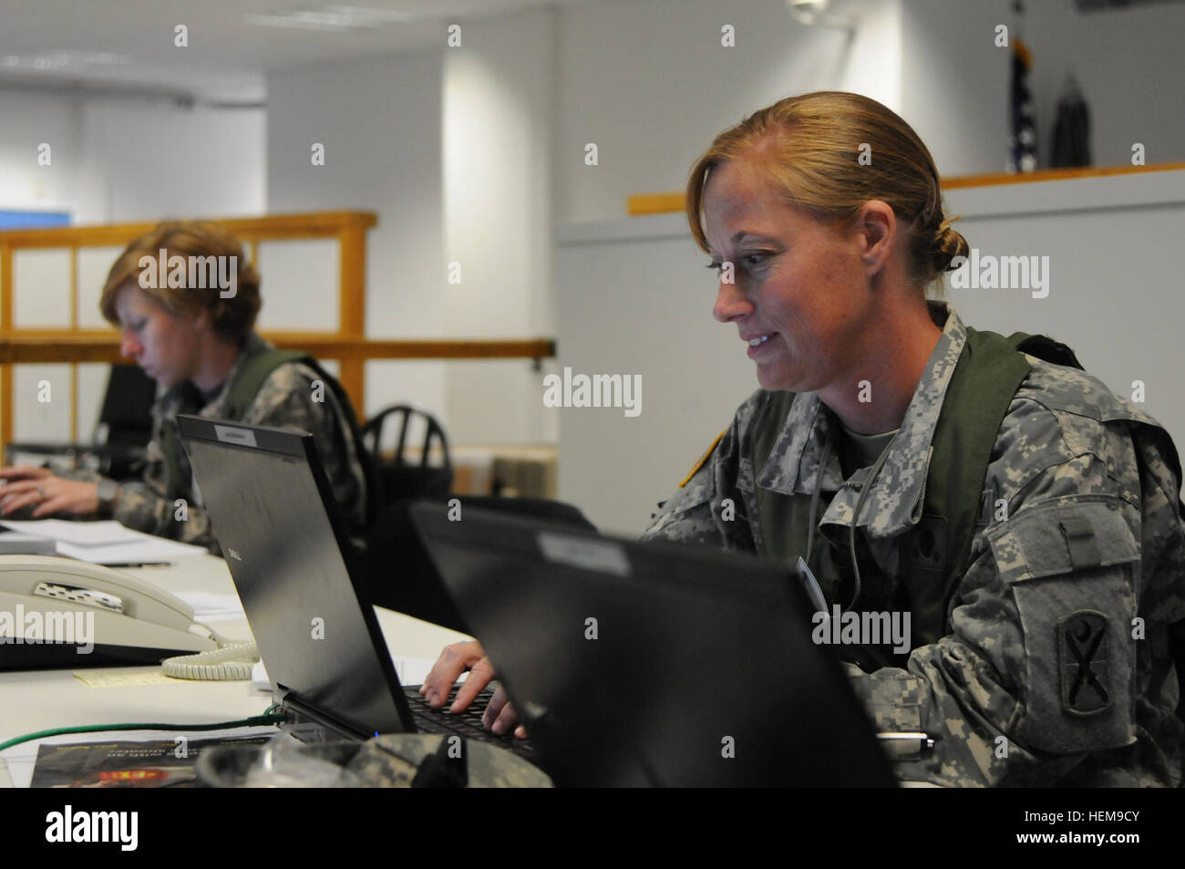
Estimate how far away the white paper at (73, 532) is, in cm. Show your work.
Opposite edges: (0, 527), (137, 532)
Physical size: about 25.1 cm
Size in the image = sqrt((137 - 0)^2 + (532 - 527)^2) = 137 px
Focal length: about 1310 px
Depth = focal length * physical size / size in the image = 1310 * 25.1 / 137 = 240.0 cm
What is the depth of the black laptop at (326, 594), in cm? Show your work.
Opposite edges: (179, 419), (526, 756)
Physical size: about 39.0 cm
Size in the image = sqrt((526 - 179)^2 + (756 - 419)^2) = 484 px
Depth = focal length * physical size / size in the image = 1310 * 39.0 / 484 = 105.6 cm
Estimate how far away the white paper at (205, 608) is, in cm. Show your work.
Opposite edges: (175, 595), (239, 598)
Physical size: about 8.8 cm
Size in the image = sqrt((239 - 175)^2 + (598 - 595)^2) = 64 px
Depth = focal length * physical size / size in the image = 1310 * 8.8 / 64 = 180.1 cm
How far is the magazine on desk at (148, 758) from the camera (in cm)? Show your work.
Opposite edges: (38, 749), (266, 742)
Physical size: about 19.0 cm
Size in the image = sqrt((266 - 38)^2 + (749 - 742)^2) = 228 px
Depth = focal length * physical size / size in the image = 1310 * 19.0 / 228 = 109.2 cm
